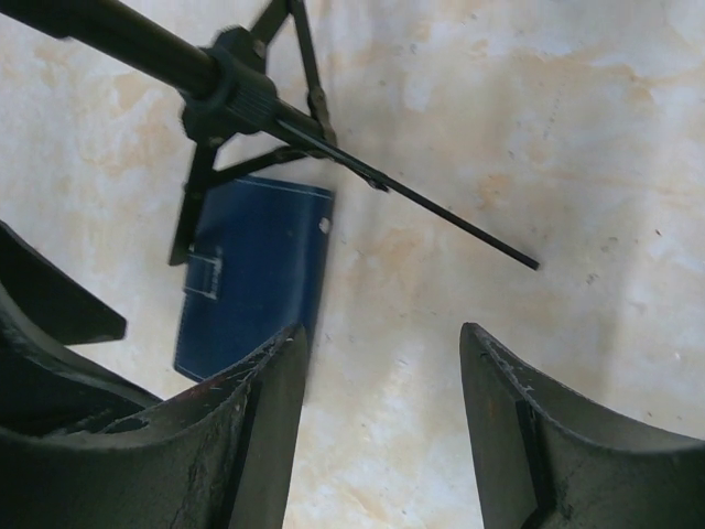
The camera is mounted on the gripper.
I need to know which is nearer the camera, pixel (487, 247) or pixel (318, 432). pixel (487, 247)
Now determine: pixel (150, 367) or pixel (332, 41), which is farther from the camera? pixel (150, 367)
distance from camera to pixel (517, 69)? roughly 17.8 centimetres
How far is pixel (572, 341) from where the picture was taken? roughly 16.3 centimetres
Please tell me the depth of pixel (594, 334) as seen from the camera. roughly 15.9 centimetres
